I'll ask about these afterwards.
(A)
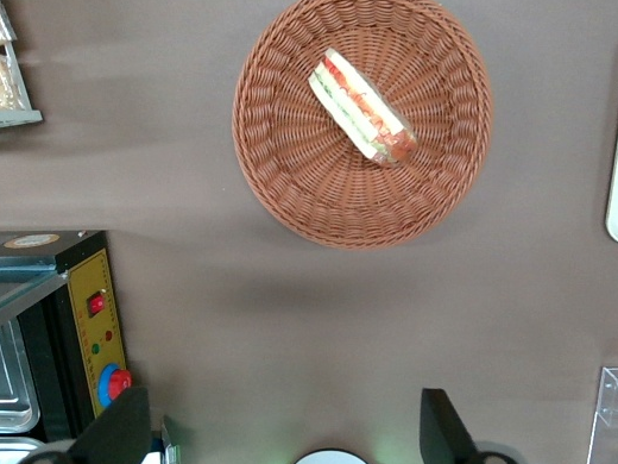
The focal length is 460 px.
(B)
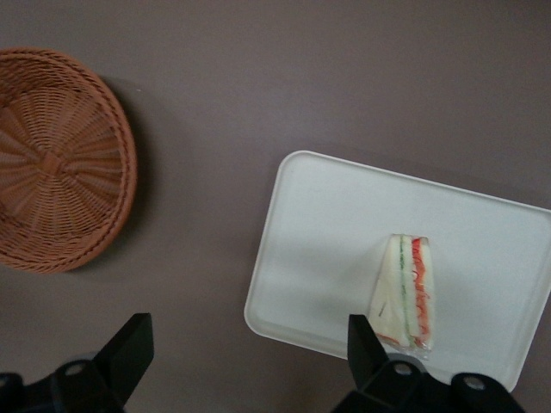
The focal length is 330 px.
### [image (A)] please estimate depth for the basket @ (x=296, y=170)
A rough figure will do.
23 inches

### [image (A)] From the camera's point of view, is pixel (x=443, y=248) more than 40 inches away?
no

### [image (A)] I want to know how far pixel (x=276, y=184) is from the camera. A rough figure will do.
23 inches

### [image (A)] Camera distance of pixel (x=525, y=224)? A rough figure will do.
24 inches

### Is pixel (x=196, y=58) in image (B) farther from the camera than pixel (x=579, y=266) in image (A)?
no

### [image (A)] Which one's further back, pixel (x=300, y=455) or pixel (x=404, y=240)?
pixel (x=300, y=455)

